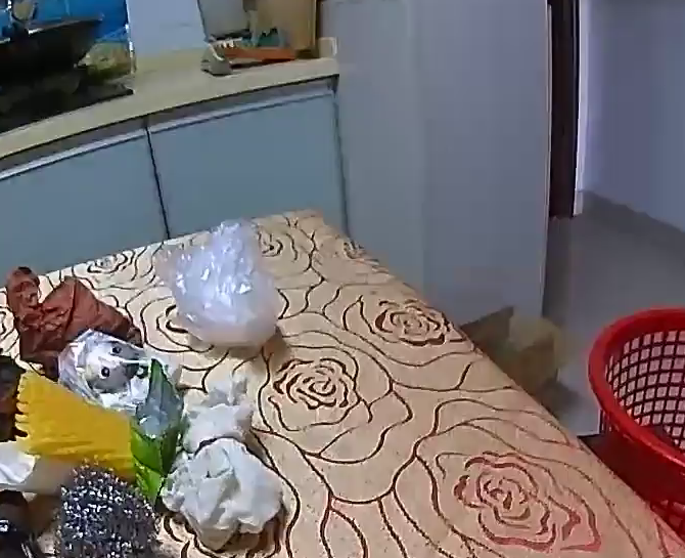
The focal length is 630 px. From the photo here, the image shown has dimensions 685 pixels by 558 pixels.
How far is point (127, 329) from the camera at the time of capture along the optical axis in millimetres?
432

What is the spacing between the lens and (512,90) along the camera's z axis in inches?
43.60

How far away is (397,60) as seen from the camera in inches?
41.05

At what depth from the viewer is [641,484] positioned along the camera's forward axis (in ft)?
1.096

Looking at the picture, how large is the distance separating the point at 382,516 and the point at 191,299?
0.720 feet

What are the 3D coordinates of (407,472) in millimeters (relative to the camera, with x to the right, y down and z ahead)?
(34, 100, 317)

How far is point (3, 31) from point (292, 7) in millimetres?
729

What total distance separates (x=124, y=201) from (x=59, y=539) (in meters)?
0.956

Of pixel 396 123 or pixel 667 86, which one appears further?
pixel 667 86

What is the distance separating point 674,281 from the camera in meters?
2.092

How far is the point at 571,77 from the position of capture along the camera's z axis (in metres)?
2.282

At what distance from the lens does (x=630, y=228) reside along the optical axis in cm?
237.5

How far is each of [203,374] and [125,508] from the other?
199mm

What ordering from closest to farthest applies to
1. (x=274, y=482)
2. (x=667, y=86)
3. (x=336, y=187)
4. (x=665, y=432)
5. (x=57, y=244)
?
(x=274, y=482)
(x=665, y=432)
(x=57, y=244)
(x=336, y=187)
(x=667, y=86)

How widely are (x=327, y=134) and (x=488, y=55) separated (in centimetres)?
36.8

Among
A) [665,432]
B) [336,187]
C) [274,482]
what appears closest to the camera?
[274,482]

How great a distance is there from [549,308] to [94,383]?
1.812 m

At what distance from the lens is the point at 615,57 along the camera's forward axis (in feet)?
7.175

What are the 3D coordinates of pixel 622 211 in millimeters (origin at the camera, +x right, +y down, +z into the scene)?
(1131, -314, 2402)

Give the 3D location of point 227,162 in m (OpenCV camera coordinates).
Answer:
(-0.217, -0.228, 1.186)

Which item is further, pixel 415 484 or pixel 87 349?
pixel 87 349

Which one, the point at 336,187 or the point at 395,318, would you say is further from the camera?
the point at 336,187

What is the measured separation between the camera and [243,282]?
43.7 centimetres
